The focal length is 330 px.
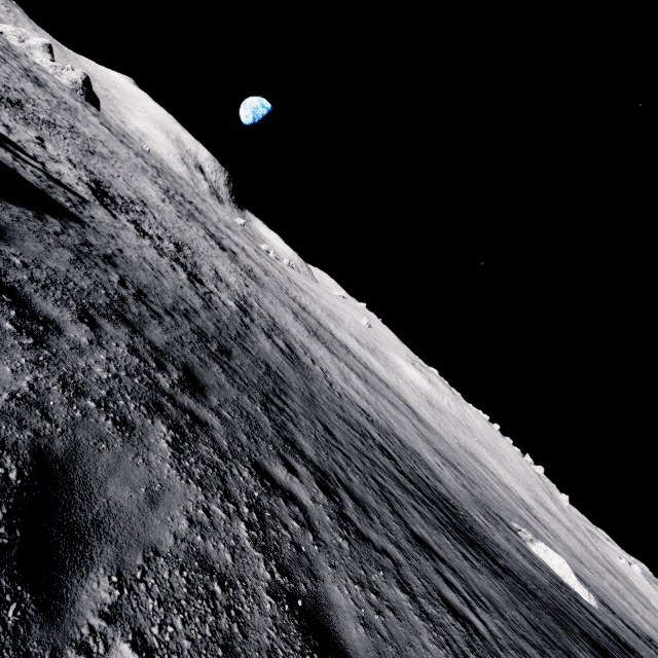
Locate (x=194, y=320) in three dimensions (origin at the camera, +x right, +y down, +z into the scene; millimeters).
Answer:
(-4422, -288, 10844)

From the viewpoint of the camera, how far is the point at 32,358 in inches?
136

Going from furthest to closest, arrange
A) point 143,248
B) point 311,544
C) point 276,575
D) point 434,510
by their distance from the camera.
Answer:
point 143,248 > point 434,510 > point 311,544 > point 276,575

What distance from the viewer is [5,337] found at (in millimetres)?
3438

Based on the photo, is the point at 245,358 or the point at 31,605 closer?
the point at 31,605

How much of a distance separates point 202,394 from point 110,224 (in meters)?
12.3

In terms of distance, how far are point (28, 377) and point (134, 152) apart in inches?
2851

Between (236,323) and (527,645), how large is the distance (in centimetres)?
1437

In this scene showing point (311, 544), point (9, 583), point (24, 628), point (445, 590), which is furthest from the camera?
point (445, 590)

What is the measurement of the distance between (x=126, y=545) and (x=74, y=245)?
8.59 metres

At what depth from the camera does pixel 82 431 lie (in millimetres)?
3074

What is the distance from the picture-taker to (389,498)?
9.05 m

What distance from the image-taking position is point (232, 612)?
2568 mm

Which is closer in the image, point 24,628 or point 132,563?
point 24,628

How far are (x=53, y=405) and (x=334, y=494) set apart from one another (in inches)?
193

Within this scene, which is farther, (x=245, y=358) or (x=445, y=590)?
(x=245, y=358)

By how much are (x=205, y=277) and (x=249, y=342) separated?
326 inches

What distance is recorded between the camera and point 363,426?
1741cm

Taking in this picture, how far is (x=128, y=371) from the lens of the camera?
4676 millimetres

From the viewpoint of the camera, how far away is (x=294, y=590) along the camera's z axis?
327cm

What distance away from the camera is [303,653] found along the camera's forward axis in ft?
8.89

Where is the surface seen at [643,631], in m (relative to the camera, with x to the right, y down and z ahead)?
(33.35, 32.15, 34.94)

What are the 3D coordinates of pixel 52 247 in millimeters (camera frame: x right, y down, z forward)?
(-5896, -1746, 7027)
